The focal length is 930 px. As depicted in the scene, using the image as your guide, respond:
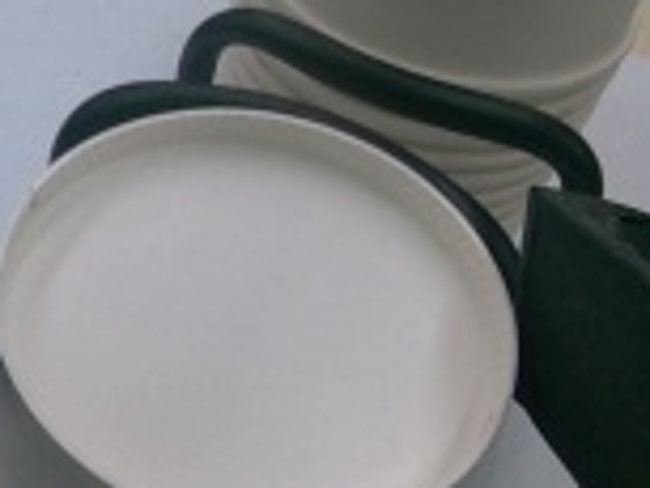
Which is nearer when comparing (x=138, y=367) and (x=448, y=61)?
(x=138, y=367)

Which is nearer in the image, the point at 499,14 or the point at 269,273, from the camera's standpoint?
the point at 269,273

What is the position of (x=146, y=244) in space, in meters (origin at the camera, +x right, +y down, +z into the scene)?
(-0.018, 0.000, 0.090)

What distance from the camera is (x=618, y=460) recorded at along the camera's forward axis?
9.3 centimetres

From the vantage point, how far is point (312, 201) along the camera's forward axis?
0.12 m

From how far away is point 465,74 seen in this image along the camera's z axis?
0.487ft

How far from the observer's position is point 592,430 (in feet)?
0.32

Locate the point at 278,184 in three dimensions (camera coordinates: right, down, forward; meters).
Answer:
(-0.006, -0.007, 0.116)

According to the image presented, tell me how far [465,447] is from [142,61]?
0.879 ft

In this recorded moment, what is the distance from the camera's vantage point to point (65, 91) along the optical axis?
12.13 inches

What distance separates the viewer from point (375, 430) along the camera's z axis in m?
0.10

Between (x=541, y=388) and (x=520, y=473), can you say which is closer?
(x=541, y=388)

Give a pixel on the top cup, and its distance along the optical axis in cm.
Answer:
(240, 345), 10.1 cm

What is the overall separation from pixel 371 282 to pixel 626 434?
31 millimetres

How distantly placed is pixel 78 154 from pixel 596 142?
0.28 metres

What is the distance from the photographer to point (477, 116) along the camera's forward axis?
0.449 ft

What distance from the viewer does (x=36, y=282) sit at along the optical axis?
8.2cm
